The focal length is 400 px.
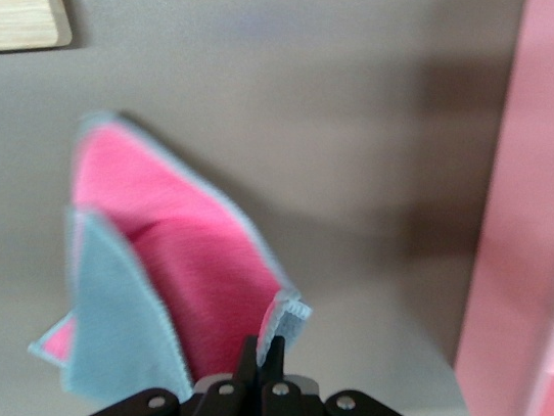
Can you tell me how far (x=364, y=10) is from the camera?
0.218 metres

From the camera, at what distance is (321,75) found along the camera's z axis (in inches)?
9.15

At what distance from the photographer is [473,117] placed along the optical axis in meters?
0.242

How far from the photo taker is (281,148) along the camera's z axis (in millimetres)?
251

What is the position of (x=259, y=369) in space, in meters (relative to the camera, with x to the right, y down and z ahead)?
(-0.006, 0.054, 0.132)

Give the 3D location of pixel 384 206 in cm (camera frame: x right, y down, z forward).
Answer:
(7.4, -0.1, 26.7)

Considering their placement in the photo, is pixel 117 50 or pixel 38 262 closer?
pixel 117 50

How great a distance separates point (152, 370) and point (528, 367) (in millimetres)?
230

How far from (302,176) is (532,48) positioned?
0.481 feet

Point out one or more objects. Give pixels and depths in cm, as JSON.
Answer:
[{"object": "cloth", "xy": [182, 266], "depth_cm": 24.3}]

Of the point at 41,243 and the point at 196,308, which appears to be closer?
the point at 196,308

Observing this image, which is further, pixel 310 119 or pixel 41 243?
pixel 41 243

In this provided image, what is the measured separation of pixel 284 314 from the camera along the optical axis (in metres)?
0.150

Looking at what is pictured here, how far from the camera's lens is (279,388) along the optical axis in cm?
11.7

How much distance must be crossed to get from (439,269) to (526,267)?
0.080 m

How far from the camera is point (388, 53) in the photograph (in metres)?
0.227

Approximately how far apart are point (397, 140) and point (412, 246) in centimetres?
8.0

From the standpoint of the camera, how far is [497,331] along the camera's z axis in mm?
247
